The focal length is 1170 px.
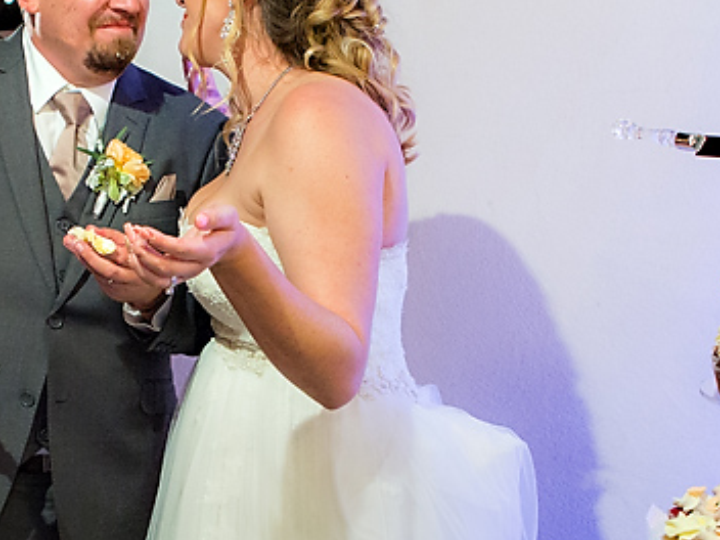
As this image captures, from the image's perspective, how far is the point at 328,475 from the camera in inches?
74.1

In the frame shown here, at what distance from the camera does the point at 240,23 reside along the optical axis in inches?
79.1

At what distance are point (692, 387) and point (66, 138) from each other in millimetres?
1624

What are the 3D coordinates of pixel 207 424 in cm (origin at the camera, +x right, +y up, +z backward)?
(-26, -26, -195)

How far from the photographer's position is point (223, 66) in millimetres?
2060

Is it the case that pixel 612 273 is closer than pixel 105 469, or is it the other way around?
pixel 105 469

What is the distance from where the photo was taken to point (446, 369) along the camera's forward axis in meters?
3.08

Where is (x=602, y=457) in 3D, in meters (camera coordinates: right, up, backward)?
(0.60, -0.47, -2.98)

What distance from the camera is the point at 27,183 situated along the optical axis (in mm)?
2143

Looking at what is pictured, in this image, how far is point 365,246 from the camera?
170 cm

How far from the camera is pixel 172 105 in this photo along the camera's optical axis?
93.0 inches

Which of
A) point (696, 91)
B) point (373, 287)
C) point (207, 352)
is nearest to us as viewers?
point (373, 287)

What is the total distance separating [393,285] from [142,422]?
569mm

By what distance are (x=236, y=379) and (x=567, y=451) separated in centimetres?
128

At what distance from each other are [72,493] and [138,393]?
0.22 metres

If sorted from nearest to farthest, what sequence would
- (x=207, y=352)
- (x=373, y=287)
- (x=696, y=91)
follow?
(x=373, y=287), (x=207, y=352), (x=696, y=91)

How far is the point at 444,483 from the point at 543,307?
1076 millimetres

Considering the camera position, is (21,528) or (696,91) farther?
(696,91)

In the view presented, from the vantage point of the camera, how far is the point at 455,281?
3.05 m

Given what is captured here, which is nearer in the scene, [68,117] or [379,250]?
[379,250]

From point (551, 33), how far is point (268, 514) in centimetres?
156

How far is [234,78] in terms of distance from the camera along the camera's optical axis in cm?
206

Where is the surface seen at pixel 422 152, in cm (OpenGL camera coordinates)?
(16, 30, -304)
